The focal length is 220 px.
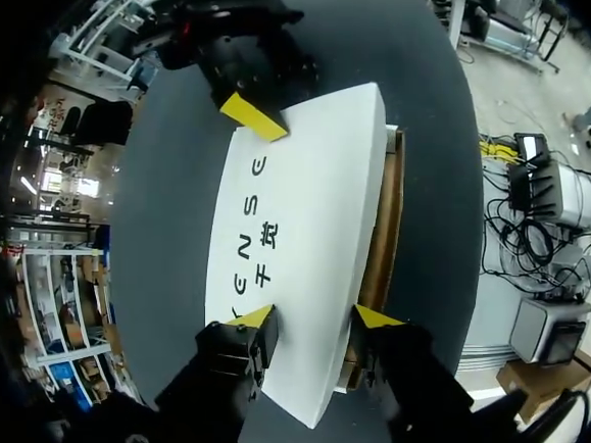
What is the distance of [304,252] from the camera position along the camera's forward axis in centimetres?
11.4

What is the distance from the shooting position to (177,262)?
0.27m

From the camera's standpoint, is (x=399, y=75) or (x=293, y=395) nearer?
(x=293, y=395)

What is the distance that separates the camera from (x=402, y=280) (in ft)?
0.50

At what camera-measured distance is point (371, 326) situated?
0.264ft

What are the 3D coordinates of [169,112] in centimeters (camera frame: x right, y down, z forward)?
(-25.0, -21.5, 33.1)

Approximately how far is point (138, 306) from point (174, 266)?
7.54 inches

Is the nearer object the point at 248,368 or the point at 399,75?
the point at 248,368

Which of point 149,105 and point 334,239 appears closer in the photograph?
point 334,239

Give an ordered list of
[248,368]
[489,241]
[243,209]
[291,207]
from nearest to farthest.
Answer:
[248,368]
[291,207]
[243,209]
[489,241]

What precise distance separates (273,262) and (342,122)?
90 mm

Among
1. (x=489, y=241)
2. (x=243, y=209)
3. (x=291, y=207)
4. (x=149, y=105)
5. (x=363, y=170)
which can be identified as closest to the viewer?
(x=363, y=170)

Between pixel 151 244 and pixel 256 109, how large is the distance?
0.32m

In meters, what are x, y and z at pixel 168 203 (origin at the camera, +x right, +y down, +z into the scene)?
(-0.195, -0.029, 0.289)

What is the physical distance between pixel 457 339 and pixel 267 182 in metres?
0.20

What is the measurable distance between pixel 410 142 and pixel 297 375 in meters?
0.20

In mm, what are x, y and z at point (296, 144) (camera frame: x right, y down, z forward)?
(0, -47, 125)

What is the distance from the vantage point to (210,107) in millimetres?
274

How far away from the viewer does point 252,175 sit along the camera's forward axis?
146 millimetres

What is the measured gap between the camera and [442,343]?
0.430ft

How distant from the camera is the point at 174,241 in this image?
276mm

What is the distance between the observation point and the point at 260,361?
0.261 ft

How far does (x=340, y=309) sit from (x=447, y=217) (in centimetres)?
12.1
